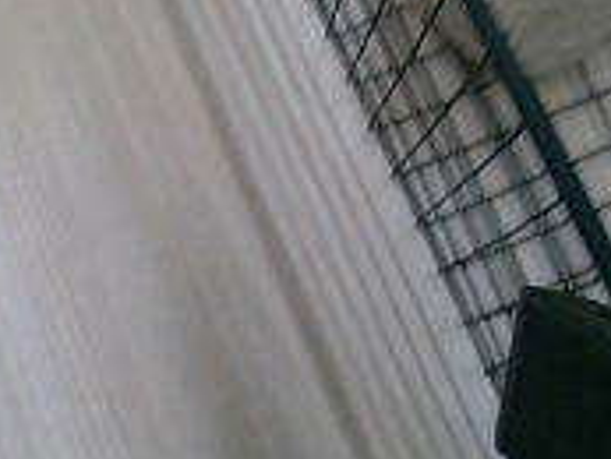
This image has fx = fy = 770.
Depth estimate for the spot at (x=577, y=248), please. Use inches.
8.1
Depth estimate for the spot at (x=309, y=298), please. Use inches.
7.7
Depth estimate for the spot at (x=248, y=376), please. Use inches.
7.4
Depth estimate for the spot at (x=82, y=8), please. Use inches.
8.0
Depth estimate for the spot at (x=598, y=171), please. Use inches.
8.3
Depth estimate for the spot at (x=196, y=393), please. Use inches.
7.3
